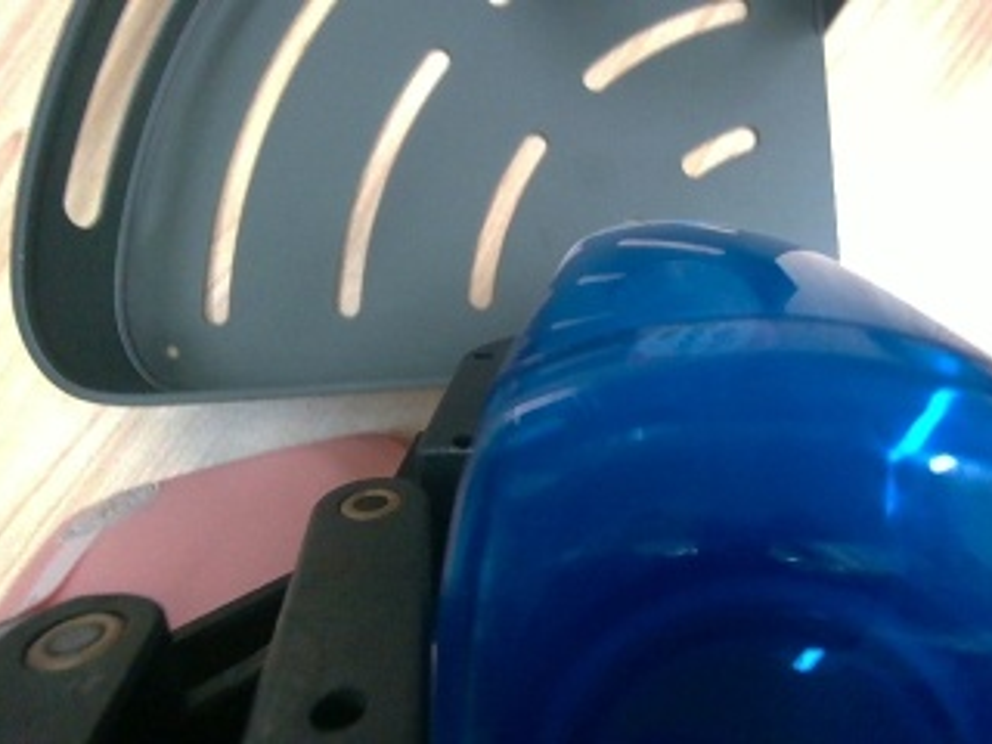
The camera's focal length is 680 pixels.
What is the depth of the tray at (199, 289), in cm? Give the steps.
Real span ≈ 22.2 cm
Opposite edges: (20, 201), (832, 201)
Span in the image = 832 − 20 = 812 px
Distance = focal length × real span ÷ span in the image = 680 × 22.2 ÷ 812 = 18.6 cm
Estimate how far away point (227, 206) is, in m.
0.207
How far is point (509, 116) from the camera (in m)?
0.209
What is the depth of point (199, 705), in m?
0.062
